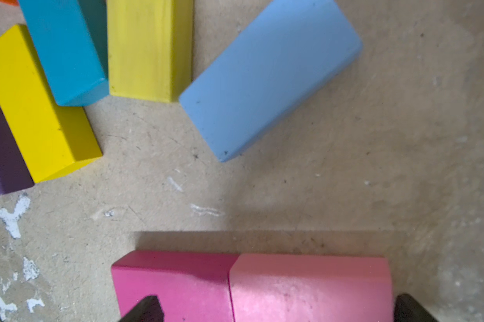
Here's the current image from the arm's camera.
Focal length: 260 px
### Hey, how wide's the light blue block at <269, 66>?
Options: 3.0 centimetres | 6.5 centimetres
3.0 centimetres

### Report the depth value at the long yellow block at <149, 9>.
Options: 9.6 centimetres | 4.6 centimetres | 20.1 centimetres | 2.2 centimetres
9.6 centimetres

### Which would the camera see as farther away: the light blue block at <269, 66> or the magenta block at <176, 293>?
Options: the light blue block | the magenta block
the magenta block

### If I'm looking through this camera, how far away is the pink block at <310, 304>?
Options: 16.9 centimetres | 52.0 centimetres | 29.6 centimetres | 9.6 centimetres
9.6 centimetres

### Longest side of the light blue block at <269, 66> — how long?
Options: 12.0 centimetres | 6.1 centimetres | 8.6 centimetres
6.1 centimetres

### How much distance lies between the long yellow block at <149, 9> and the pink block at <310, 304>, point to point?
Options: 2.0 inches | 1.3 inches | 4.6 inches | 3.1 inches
4.6 inches

